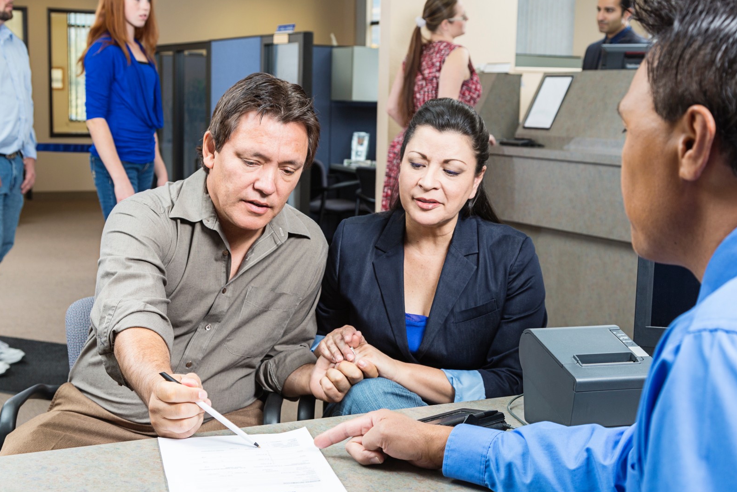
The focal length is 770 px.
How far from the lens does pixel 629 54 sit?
383 centimetres

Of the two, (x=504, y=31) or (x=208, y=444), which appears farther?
(x=504, y=31)

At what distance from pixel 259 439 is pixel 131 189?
216 centimetres

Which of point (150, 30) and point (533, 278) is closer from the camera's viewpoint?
point (533, 278)

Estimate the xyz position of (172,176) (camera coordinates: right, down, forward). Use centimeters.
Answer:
(-169, -60, 662)

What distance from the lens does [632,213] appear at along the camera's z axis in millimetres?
752

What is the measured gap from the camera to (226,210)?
1.61 meters

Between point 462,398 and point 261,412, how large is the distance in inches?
18.1

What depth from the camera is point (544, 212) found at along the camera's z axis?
3.77 metres

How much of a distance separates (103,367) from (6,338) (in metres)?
2.75

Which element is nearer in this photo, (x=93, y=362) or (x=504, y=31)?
(x=93, y=362)

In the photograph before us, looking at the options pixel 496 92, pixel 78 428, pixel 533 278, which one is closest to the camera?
pixel 78 428

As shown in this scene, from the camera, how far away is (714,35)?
0.64 meters

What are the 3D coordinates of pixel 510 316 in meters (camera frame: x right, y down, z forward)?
(0.32, 0.16, 1.77)

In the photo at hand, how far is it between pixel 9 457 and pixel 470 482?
0.65 m

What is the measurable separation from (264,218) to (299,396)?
1.30 feet

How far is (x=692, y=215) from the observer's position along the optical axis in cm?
69

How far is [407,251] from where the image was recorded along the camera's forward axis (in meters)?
1.89

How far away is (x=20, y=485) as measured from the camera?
1.00 m

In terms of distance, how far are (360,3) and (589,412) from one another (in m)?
10.6

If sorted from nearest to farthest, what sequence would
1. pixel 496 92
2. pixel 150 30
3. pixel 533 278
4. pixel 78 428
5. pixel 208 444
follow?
pixel 208 444 → pixel 78 428 → pixel 533 278 → pixel 150 30 → pixel 496 92

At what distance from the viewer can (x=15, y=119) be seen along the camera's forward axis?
10.9 ft

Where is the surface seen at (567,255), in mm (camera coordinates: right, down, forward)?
(944, 47, 3717)
